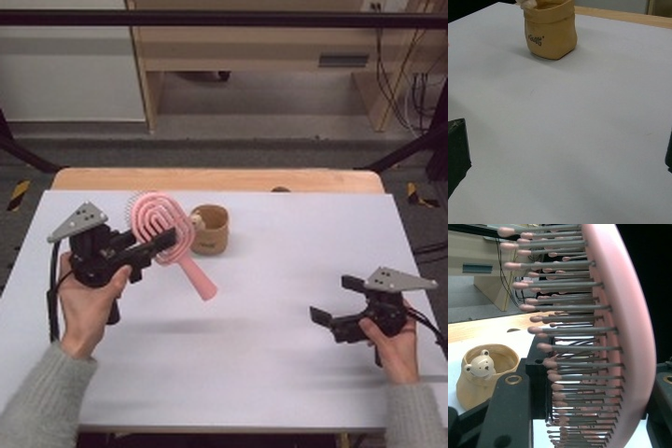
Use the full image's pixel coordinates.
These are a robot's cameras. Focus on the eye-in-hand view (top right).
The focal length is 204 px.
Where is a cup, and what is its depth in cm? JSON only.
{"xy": [551, 32], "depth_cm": 28.5}
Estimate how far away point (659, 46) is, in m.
0.298
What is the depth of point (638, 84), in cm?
24.5
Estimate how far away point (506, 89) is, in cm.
28.4
